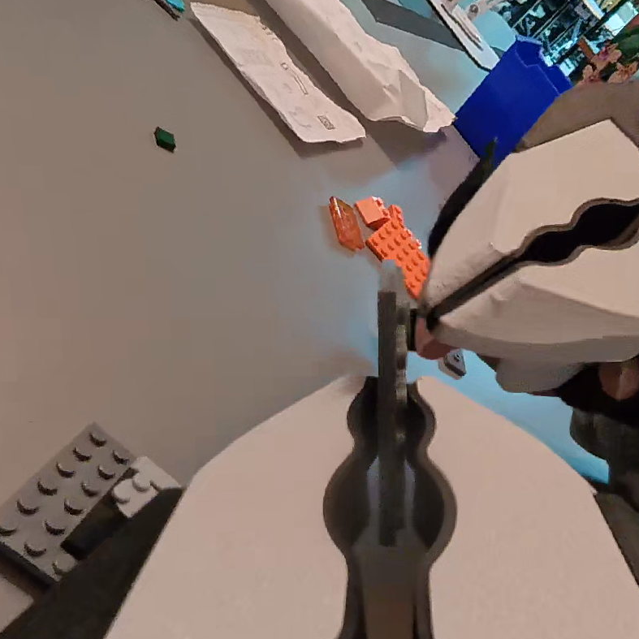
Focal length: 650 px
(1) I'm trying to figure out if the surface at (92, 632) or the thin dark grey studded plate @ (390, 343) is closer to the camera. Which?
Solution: the surface at (92, 632)
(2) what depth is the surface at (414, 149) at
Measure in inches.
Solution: 22.0 in
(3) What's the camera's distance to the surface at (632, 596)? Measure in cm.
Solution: 7.0 cm
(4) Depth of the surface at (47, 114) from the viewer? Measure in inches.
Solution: 11.0 in
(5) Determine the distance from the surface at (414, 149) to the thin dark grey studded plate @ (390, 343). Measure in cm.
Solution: 47.1 cm
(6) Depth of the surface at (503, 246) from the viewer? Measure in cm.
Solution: 14.9 cm
